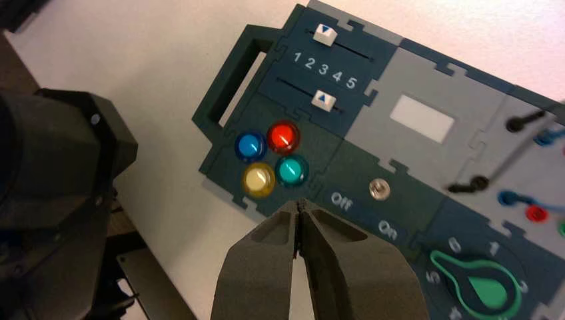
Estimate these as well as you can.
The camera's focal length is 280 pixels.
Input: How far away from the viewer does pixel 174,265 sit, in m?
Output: 0.376 metres
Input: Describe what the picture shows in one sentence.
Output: A dark gripper is held over a board of interlocking panels with sliders, coloured buttons, a switch, a dial and cables, lying on a pale surface.
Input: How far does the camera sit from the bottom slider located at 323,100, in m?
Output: 0.253 metres
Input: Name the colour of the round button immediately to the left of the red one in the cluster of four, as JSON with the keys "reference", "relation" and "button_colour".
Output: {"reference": "red button", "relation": "left of", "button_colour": "blue"}
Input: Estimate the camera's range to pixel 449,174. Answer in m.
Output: 0.238 metres
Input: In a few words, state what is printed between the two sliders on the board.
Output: The numbers 1 to 5
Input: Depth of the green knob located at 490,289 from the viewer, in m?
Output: 0.205 metres
